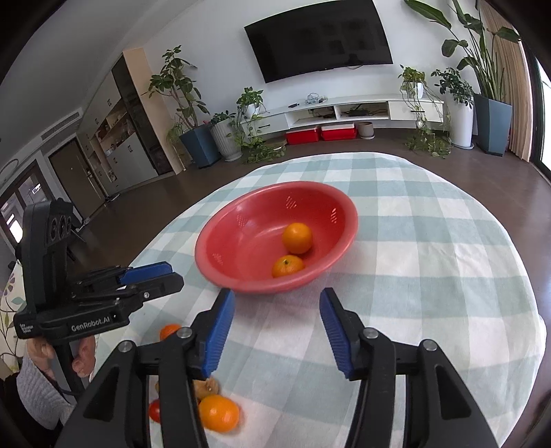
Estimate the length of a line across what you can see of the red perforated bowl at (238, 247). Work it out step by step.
True size ≈ 18.2 cm
Opposite edges: (198, 268), (355, 208)
Size in the image = sqrt((355 - 198)^2 + (268 - 208)^2) = 168 px
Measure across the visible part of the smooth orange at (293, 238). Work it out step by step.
True size ≈ 3.7 cm
Opposite edges: (282, 238), (312, 238)
Size in the image = 312 - 282 = 30 px
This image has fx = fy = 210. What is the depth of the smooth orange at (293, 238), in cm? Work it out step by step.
Depth = focal length * true size / size in the image = 210 * 3.7 / 30 = 25.9 cm
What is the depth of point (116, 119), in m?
2.548
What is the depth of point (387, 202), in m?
0.297
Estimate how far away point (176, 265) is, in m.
0.330
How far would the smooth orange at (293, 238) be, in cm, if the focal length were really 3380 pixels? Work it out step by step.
Depth = focal length * true size / size in the image = 3380 * 3.7 / 30 = 416.9 cm
